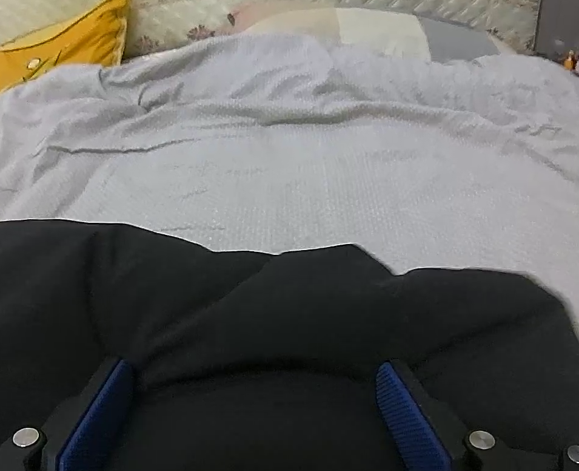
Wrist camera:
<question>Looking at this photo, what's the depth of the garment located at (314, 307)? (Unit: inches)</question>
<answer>4.8</answer>
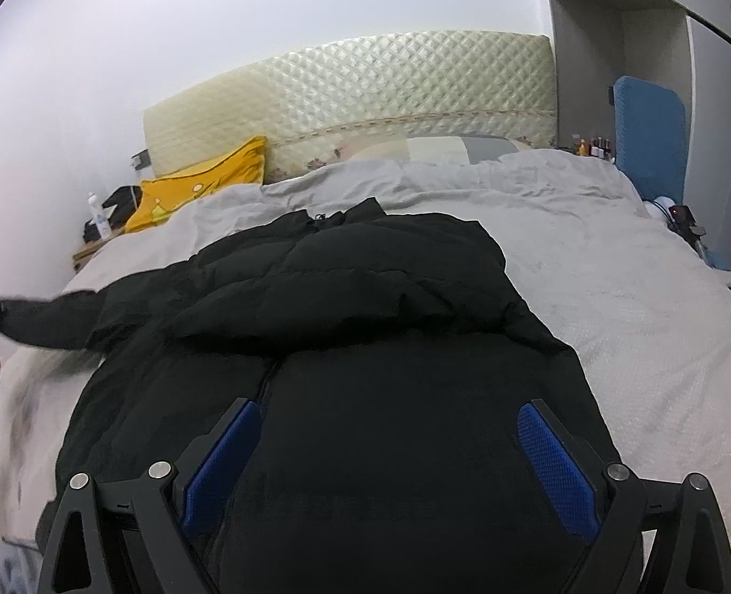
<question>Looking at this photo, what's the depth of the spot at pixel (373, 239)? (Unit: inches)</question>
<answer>14.2</answer>
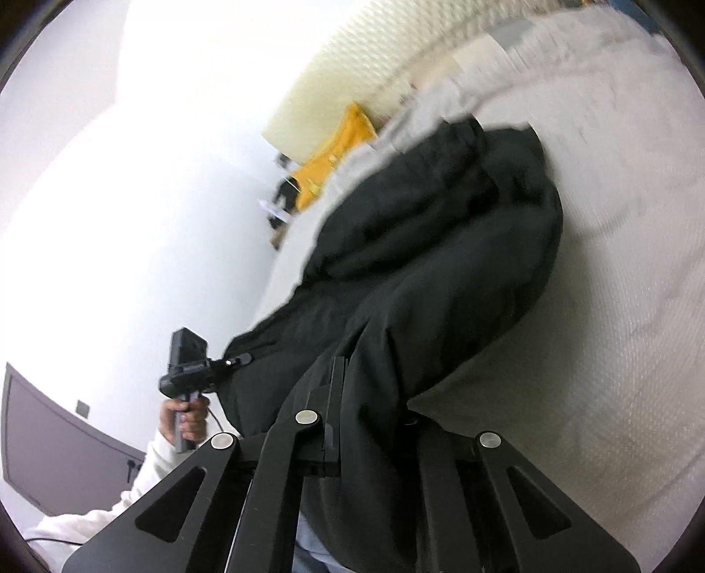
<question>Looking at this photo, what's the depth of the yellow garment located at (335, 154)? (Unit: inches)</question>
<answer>48.0</answer>
